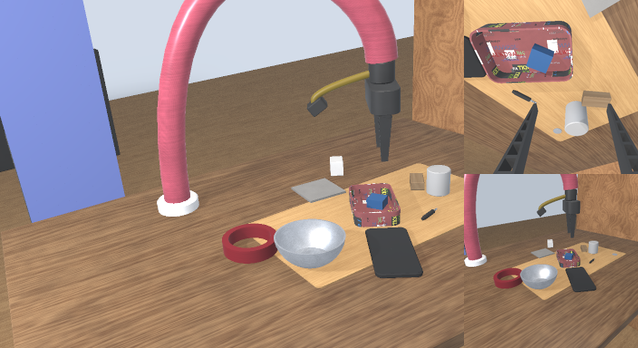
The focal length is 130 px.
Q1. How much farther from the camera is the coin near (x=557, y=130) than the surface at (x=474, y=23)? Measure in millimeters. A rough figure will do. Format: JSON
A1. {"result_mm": 151}

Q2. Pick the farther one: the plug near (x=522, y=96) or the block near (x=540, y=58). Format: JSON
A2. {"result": "plug"}

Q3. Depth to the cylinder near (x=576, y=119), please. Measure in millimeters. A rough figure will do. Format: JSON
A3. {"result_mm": 238}

